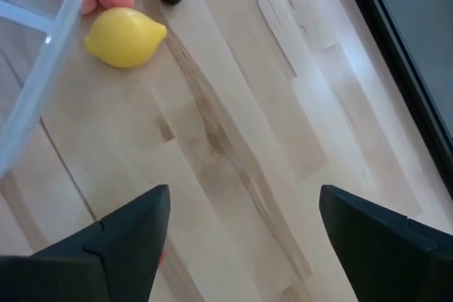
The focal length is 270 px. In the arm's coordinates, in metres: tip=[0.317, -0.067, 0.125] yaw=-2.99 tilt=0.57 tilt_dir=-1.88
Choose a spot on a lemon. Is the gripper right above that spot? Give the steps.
Lemon: at (125, 38)
Spot straight below the gripper: (196, 193)
Gap right in the picture ≈ -0.062 m
Gap up in the picture ≈ 0.115 m
Picture right, in the arm's axes = (cos(yaw), sin(yaw)) = (cos(-2.99), sin(-2.99)) = (-0.989, -0.151)
Picture up, in the arm's axes = (-sin(yaw), cos(yaw)) = (0.151, -0.989)
Move = gap right · picture right + gap up · picture up = -0.062 · (-0.989, -0.151) + 0.115 · (0.151, -0.989) = (0.079, -0.104) m
New position = tip + move = (0.317, -0.067) + (0.079, -0.104) = (0.396, -0.171) m
Distance to move = √(0.079² + (-0.104)²) = 0.131 m
Lined up (within 0.02 m)? 0.131 ≥ 0.02, so no
